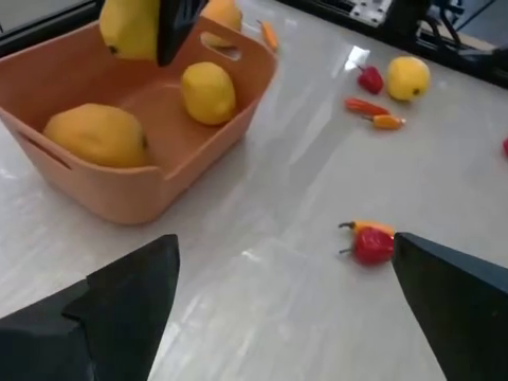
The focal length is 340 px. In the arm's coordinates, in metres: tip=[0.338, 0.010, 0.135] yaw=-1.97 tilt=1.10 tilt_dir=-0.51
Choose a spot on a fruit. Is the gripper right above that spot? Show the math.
Fruit: pixel (95, 130)
Where the gripper would land: (220, 373)
Offset right in the picture ≈ -0.107 m
Offset up in the picture ≈ 0.135 m
Picture right, in the arm's axes = (cos(yaw), sin(yaw)) = (cos(-1.97), sin(-1.97)) = (-0.389, -0.921)
Picture up, in the arm's axes = (-sin(yaw), cos(yaw)) = (0.921, -0.389)
Move = offset right × picture right + offset up × picture up = -0.107 × (-0.389, -0.921) + 0.135 × (0.921, -0.389) = (0.166, 0.046) m
New position = tip + move = (0.338, 0.010) + (0.166, 0.046) = (0.504, 0.056) m
Length of the move = √(0.166² + 0.046²) = 0.172 m
Lined up (within 0.02 m)? 0.172 ≥ 0.02, so no
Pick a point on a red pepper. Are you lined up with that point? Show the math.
Red pepper: pixel (370, 80)
Where the gripper would land: (220, 373)
Offset right in the picture ≈ 0.165 m
Offset up in the picture ≈ 0.343 m
Picture right, in the arm's axes = (cos(yaw), sin(yaw)) = (cos(-1.97), sin(-1.97)) = (-0.389, -0.921)
Picture up, in the arm's axes = (-sin(yaw), cos(yaw)) = (0.921, -0.389)
Move = offset right × picture right + offset up × picture up = 0.165 × (-0.389, -0.921) + 0.343 × (0.921, -0.389) = (0.252, -0.285) m
New position = tip + move = (0.338, 0.010) + (0.252, -0.285) = (0.590, -0.275) m
Length of the move = √(0.252² + (-0.285)²) = 0.380 m
Lined up (within 0.02 m)? 0.380 ≥ 0.02, so no
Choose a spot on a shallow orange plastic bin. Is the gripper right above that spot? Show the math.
Shallow orange plastic bin: pixel (62, 74)
Where the gripper would land: (220, 373)
Offset right in the picture ≈ -0.152 m
Offset up in the picture ≈ 0.198 m
Picture right, in the arm's axes = (cos(yaw), sin(yaw)) = (cos(-1.97), sin(-1.97)) = (-0.389, -0.921)
Picture up, in the arm's axes = (-sin(yaw), cos(yaw)) = (0.921, -0.389)
Move = offset right × picture right + offset up × picture up = -0.152 × (-0.389, -0.921) + 0.198 × (0.921, -0.389) = (0.241, 0.063) m
New position = tip + move = (0.338, 0.010) + (0.241, 0.063) = (0.579, 0.073) m
Length of the move = √(0.241² + 0.063²) = 0.249 m
Lined up (within 0.02 m)? 0.249 ≥ 0.02, so no
